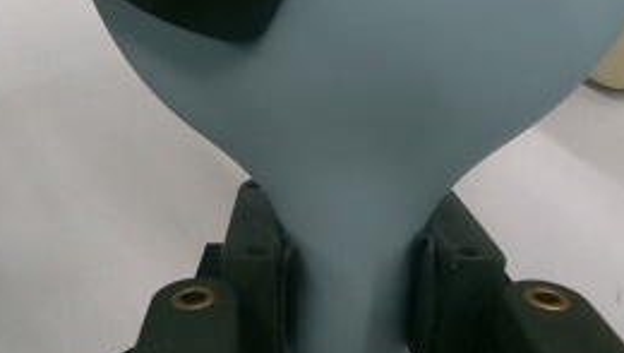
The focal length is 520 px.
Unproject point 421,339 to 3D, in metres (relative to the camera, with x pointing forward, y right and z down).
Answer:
(0.085, 0.018, 0.027)

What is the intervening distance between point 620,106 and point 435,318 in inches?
9.55

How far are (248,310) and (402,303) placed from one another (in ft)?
0.090

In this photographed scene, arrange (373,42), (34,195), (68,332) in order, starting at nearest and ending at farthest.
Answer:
(373,42) < (68,332) < (34,195)

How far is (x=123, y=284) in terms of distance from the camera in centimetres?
19.5

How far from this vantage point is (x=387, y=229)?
0.275 feet

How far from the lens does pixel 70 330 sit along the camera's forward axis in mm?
183

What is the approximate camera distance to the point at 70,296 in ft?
0.626

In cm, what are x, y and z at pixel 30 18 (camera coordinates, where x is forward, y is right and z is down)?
(29.2, -15.8, -8.9)

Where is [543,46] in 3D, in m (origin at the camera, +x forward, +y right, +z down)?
(0.073, 0.032, -0.018)

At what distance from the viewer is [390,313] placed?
0.087 meters

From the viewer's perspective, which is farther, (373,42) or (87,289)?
(87,289)

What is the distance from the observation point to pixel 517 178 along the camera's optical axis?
23.7 cm

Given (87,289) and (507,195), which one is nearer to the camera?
(87,289)

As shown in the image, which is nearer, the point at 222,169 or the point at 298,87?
the point at 298,87

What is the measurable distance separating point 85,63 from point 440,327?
250mm

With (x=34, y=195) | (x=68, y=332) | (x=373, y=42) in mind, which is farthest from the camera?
(x=34, y=195)

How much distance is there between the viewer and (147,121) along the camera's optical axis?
0.248 m

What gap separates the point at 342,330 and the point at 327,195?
0.023 meters

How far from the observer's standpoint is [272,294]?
0.076 meters

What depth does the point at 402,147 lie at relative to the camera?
77mm

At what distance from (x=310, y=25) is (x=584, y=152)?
22.3 cm
